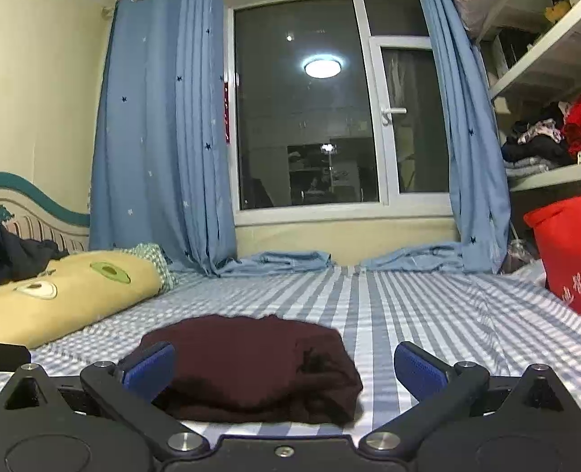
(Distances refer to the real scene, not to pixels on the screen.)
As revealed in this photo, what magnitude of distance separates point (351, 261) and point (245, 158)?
0.831 meters

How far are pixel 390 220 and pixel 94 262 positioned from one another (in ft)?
4.406

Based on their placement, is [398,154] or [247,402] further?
[398,154]

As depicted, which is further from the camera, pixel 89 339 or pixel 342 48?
pixel 342 48

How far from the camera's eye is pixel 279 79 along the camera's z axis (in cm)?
186.5

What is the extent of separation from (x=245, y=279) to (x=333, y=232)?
1.700 feet

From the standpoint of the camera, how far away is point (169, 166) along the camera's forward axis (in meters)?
1.704

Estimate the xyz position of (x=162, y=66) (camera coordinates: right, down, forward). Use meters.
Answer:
(-0.731, -0.997, 1.685)

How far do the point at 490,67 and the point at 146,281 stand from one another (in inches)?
77.06

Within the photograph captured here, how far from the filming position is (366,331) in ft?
2.185

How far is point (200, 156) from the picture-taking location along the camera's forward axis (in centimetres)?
159.8

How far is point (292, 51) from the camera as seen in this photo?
6.044 feet

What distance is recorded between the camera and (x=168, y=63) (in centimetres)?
169.1

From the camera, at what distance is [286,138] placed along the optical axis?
1865mm

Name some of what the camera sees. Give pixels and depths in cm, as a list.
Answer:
- garment (254,367): 38.8 cm

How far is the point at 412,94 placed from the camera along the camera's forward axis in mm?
1700

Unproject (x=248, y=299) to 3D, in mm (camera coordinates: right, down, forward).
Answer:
(-133, 199, 1049)

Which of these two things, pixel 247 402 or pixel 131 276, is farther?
pixel 131 276
